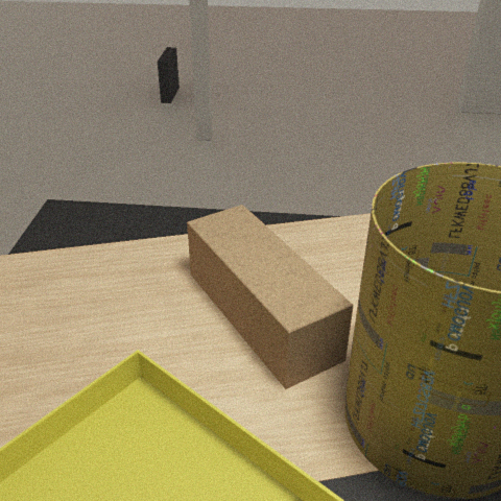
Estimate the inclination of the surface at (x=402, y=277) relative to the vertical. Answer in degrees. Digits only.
0
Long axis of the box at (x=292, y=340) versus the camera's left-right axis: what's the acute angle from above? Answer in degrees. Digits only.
59
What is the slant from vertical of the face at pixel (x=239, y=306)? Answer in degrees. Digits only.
0
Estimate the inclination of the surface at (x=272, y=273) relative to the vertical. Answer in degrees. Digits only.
90
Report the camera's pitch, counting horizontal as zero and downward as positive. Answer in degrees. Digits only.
37
